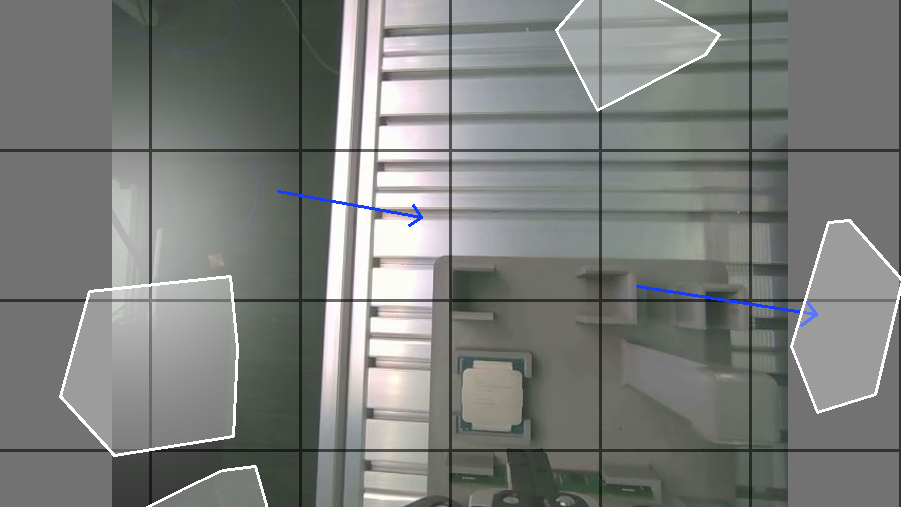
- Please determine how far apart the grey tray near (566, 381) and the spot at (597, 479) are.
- Approx. 2.7 inches
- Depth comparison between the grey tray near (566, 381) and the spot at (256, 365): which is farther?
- The spot at (256, 365)
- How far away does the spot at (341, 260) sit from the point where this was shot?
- Approx. 13.2 inches
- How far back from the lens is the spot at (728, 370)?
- Approx. 7.0 inches
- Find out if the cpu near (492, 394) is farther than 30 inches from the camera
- No
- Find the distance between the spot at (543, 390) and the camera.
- Approx. 12.1 inches
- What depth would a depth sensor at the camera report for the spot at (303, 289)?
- Approx. 47.9 inches
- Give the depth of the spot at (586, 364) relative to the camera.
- Approx. 12.0 inches
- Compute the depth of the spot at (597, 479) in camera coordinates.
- Approx. 11.4 inches
